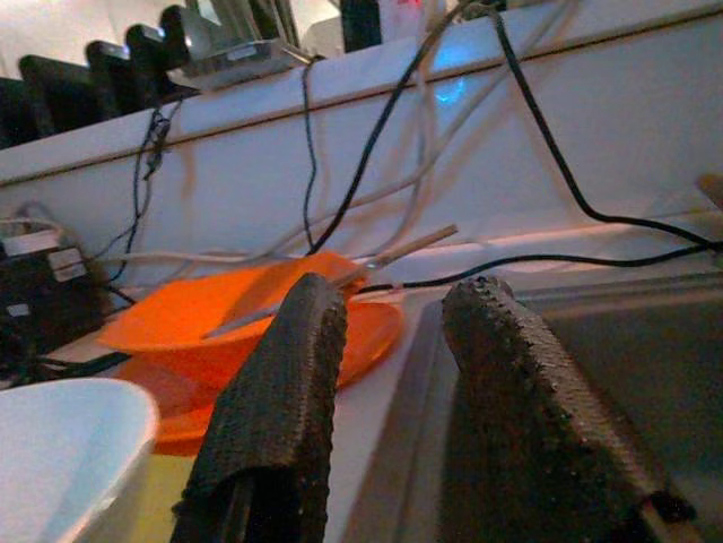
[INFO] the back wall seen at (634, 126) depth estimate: 0.380 meters
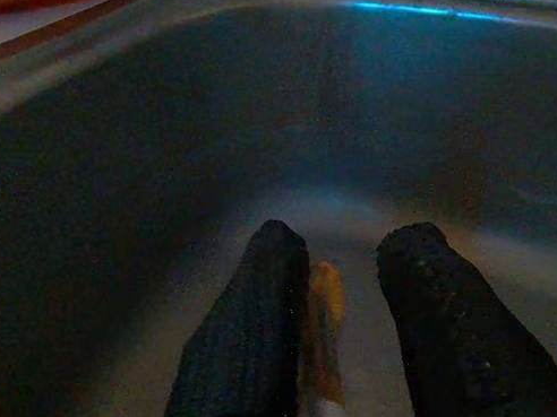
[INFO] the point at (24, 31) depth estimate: 0.228 meters
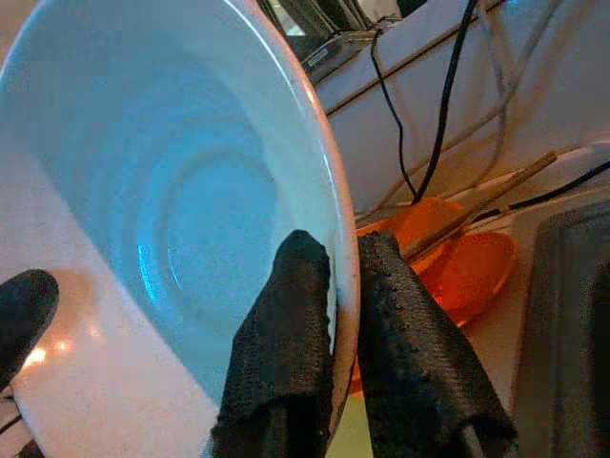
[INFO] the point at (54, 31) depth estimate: 0.120 meters
